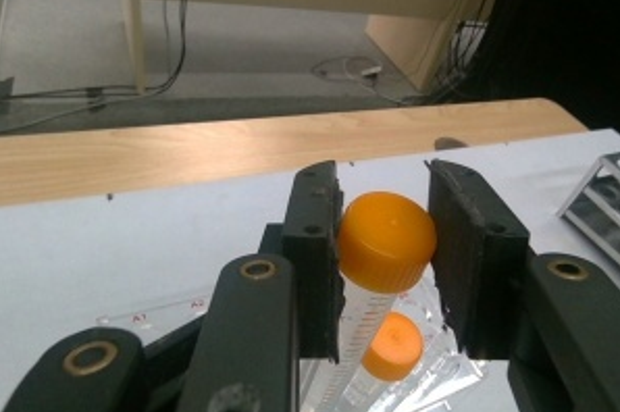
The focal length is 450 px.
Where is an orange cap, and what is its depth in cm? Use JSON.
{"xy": [390, 358], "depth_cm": 14.6}
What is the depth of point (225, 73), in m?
1.760
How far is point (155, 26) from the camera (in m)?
1.805
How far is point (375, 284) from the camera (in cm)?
9.2
